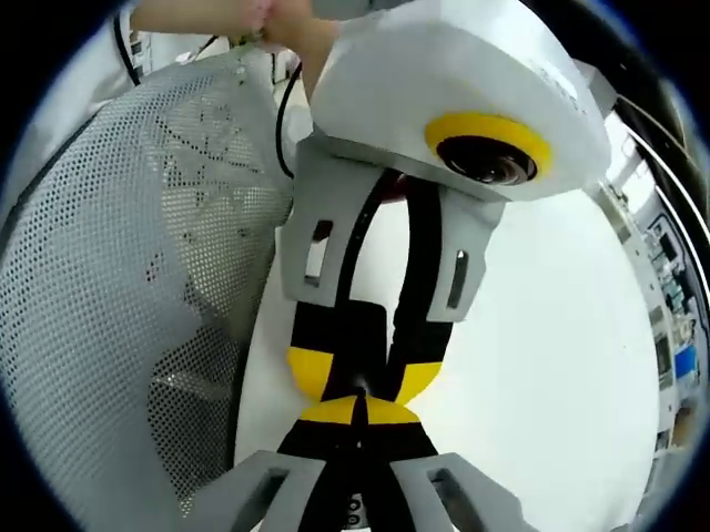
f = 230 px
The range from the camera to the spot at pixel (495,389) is 14.9 centimeters.
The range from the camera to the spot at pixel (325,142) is 6.8 centimeters.
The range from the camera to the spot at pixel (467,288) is 10.1 centimeters.
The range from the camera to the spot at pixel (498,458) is 11.9 centimeters.
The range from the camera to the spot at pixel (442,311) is 10.2 centimeters.
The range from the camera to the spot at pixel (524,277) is 21.5 centimeters.
